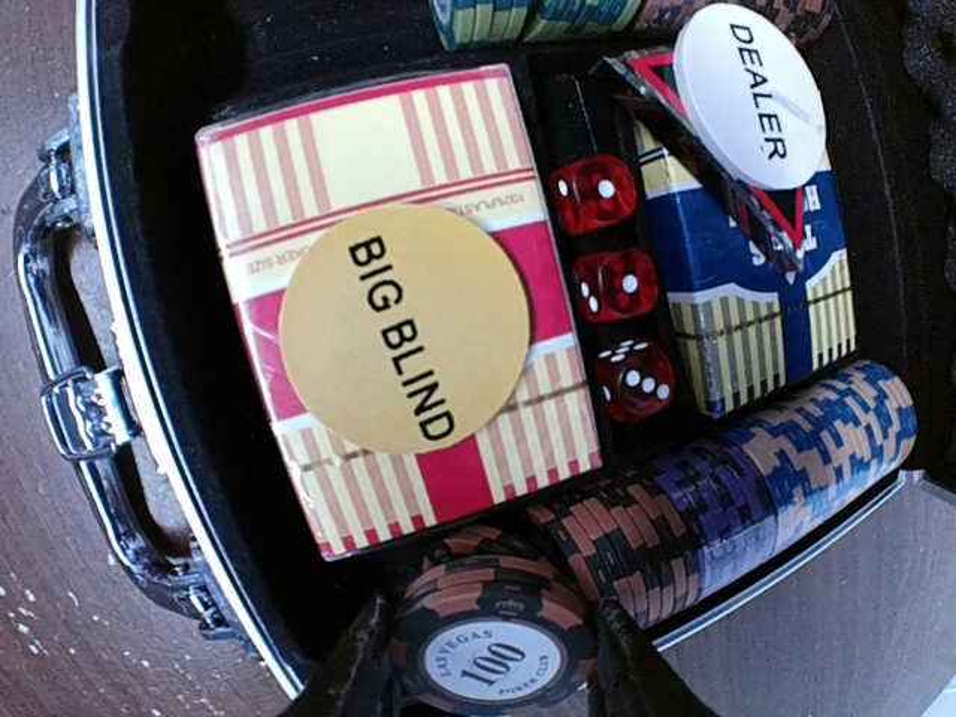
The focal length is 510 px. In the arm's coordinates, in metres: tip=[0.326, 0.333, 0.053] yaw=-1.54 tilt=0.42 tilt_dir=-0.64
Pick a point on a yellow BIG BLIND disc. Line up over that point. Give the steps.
Yellow BIG BLIND disc: pixel (407, 329)
Going straight down, the gripper lands at: (493, 626)
Error right in the picture ≈ -0.013 m
Error up in the picture ≈ 0.059 m
Picture right, in the arm's axes = (cos(yaw), sin(yaw)) = (cos(-1.54), sin(-1.54)) = (0.031, -1.000)
Picture up, in the arm's axes = (-sin(yaw), cos(yaw)) = (1.000, 0.031)
Move = error right × picture right + error up × picture up = -0.013 × (0.031, -1.000) + 0.059 × (1.000, 0.031) = (0.059, 0.015) m
Target = tip + move = (0.326, 0.333) + (0.059, 0.015) = (0.385, 0.348) m
Length of the move = √(0.059² + 0.015²) = 0.061 m
Lined up before the move (within 0.02 m)? 0.061 ≥ 0.02, so no
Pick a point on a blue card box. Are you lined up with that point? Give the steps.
Blue card box: pixel (755, 299)
Going straight down, the gripper lands at: (493, 626)
Error right in the picture ≈ 0.073 m
Error up in the picture ≈ 0.065 m
Picture right, in the arm's axes = (cos(yaw), sin(yaw)) = (cos(-1.54), sin(-1.54)) = (0.031, -1.000)
Picture up, in the arm's axes = (-sin(yaw), cos(yaw)) = (1.000, 0.031)
Move = error right × picture right + error up × picture up = 0.073 × (0.031, -1.000) + 0.065 × (1.000, 0.031) = (0.067, -0.071) m
Target = tip + move = (0.326, 0.333) + (0.067, -0.071) = (0.393, 0.262) m
Length of the move = √(0.067² + (-0.071)²) = 0.098 m
Lined up (within 0.02 m)? 0.098 ≥ 0.02, so no
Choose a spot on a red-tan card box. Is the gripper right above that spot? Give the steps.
Red-tan card box: pixel (299, 165)
Going straight down, the gripper lands at: (493, 626)
Error right in the picture ≈ -0.033 m
Error up in the picture ≈ 0.091 m
Picture right, in the arm's axes = (cos(yaw), sin(yaw)) = (cos(-1.54), sin(-1.54)) = (0.031, -1.000)
Picture up, in the arm's axes = (-sin(yaw), cos(yaw)) = (1.000, 0.031)
Move = error right × picture right + error up × picture up = -0.033 × (0.031, -1.000) + 0.091 × (1.000, 0.031) = (0.090, 0.036) m
Target = tip + move = (0.326, 0.333) + (0.090, 0.036) = (0.416, 0.369) m
Length of the move = √(0.090² + 0.036²) = 0.097 m
Lined up (within 0.02 m)? 0.097 ≥ 0.02, so no
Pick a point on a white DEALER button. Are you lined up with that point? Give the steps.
White DEALER button: pixel (747, 93)
Going straight down, the gripper lands at: (493, 626)
Error right in the picture ≈ 0.060 m
Error up in the picture ≈ 0.111 m
Picture right, in the arm's axes = (cos(yaw), sin(yaw)) = (cos(-1.54), sin(-1.54)) = (0.031, -1.000)
Picture up, in the arm's axes = (-sin(yaw), cos(yaw)) = (1.000, 0.031)
Move = error right × picture right + error up × picture up = 0.060 × (0.031, -1.000) + 0.111 × (1.000, 0.031) = (0.113, -0.057) m
Target = tip + move = (0.326, 0.333) + (0.113, -0.057) = (0.439, 0.276) m
Length of the move = √(0.113² + (-0.057)²) = 0.127 m
Lined up (within 0.02 m)? 0.127 ≥ 0.02, so no
